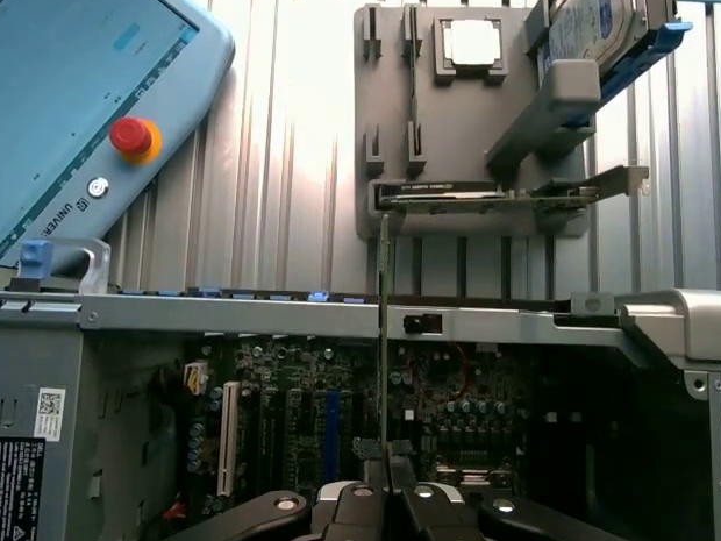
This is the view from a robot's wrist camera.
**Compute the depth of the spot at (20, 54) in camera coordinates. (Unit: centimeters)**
I'd estimate 39.0 cm.

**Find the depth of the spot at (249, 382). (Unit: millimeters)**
Maybe 370 mm.

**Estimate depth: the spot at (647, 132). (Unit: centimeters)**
Depth: 43.0 cm.

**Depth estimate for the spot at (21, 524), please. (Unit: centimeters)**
About 22.0 cm.

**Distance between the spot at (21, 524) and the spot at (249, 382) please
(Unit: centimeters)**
The distance is about 17.1 cm.

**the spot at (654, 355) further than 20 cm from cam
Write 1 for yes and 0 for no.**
1

